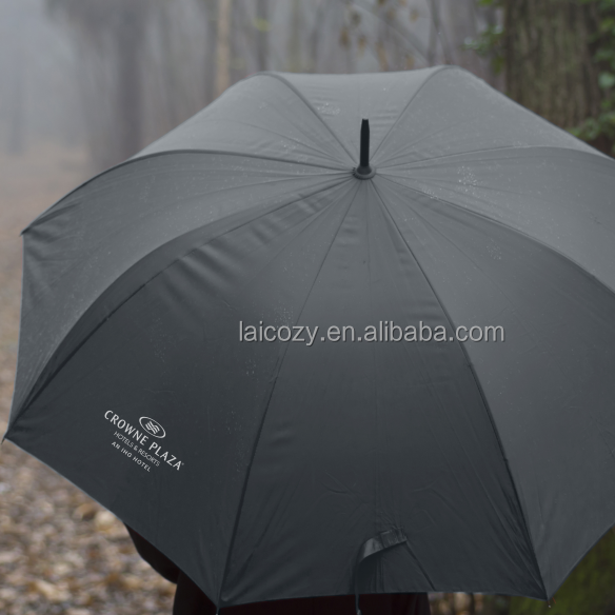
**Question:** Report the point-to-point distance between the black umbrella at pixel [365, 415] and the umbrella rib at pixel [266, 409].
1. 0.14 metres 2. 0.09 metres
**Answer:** 1. 0.14 metres

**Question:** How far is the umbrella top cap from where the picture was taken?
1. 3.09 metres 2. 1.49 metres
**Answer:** 2. 1.49 metres

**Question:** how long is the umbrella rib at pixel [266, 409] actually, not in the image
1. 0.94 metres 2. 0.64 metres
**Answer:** 2. 0.64 metres

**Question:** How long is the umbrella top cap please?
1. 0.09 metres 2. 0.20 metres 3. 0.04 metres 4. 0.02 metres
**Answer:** 1. 0.09 metres

